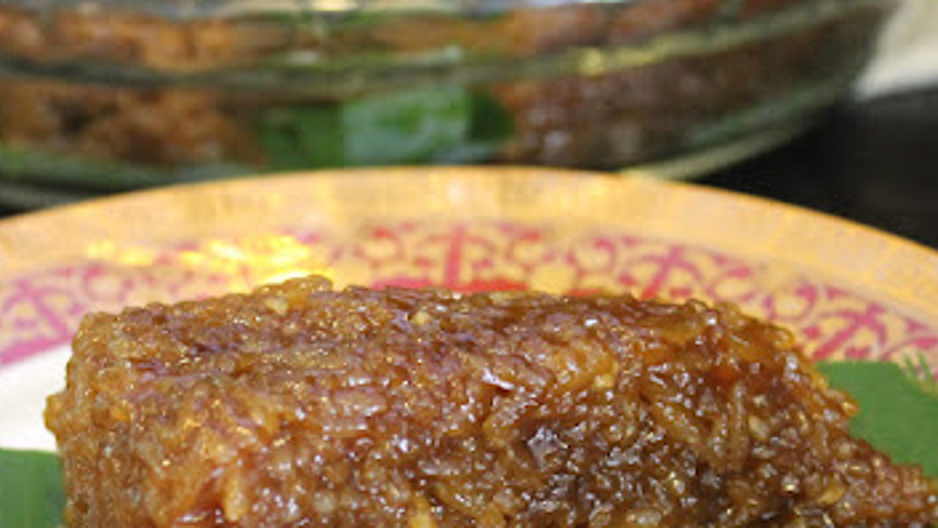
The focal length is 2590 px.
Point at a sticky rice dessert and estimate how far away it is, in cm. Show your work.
Location: (438, 481)
Endpoints: (70, 513), (918, 473)
Span in the image = √((918 − 70)² + (513 − 473)²) = 849 px
Actual span ≈ 10.0 cm
Depth = focal length × actual span / span in the image = 2590 × 10.0 / 849 = 30.5 cm
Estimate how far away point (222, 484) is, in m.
0.288
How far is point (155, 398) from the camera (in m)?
0.296
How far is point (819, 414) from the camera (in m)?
0.321
